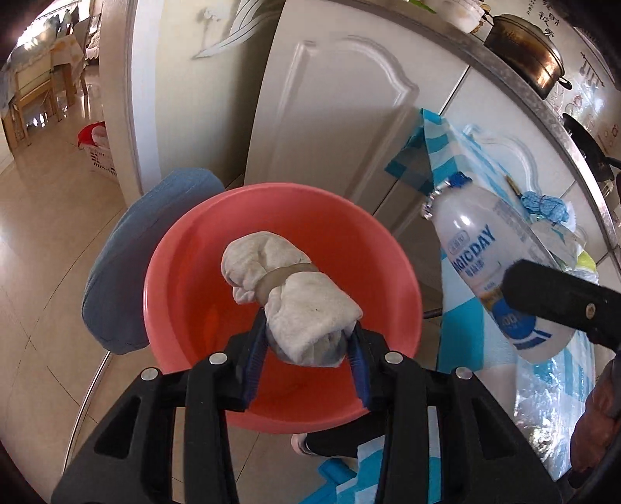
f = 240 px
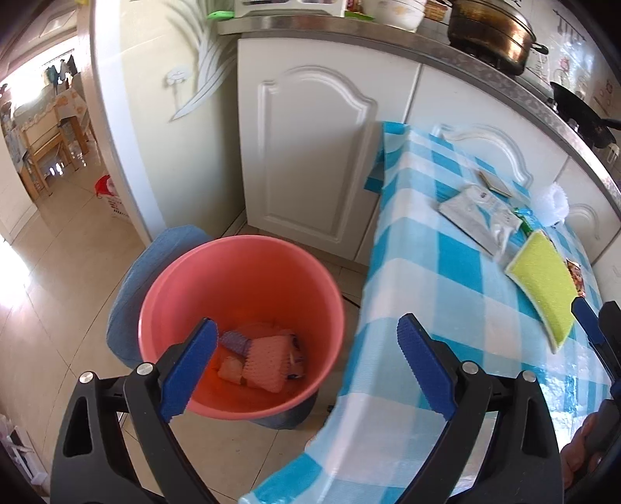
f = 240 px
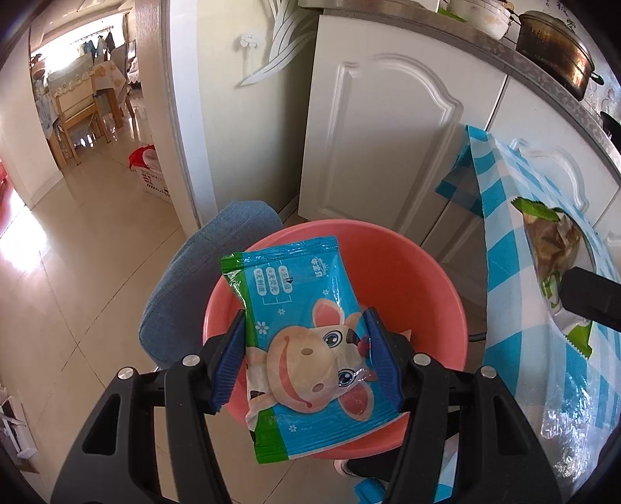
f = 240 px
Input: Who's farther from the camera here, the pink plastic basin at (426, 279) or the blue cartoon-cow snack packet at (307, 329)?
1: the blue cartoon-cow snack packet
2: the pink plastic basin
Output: 2
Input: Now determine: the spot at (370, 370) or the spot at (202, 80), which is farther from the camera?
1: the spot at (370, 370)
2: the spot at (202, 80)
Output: 2
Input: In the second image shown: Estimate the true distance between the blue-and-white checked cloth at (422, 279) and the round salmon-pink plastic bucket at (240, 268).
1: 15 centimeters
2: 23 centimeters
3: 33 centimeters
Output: 2
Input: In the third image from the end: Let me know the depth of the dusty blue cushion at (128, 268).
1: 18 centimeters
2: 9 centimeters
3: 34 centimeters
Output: 1
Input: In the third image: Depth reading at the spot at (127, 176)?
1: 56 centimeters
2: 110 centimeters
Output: 2
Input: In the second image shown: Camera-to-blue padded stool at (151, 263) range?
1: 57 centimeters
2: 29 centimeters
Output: 2
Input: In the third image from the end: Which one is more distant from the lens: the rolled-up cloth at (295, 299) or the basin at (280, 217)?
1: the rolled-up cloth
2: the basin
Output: 2
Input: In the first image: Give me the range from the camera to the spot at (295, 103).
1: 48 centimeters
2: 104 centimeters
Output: 1
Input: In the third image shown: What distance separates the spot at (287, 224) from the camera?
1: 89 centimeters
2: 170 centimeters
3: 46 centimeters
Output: 1
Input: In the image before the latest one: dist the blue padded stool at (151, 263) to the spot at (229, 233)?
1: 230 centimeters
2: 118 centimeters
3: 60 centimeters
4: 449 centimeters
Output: 3
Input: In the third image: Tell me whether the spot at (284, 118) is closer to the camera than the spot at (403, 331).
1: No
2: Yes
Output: 1
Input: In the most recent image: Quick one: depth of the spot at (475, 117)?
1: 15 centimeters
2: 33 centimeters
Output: 2
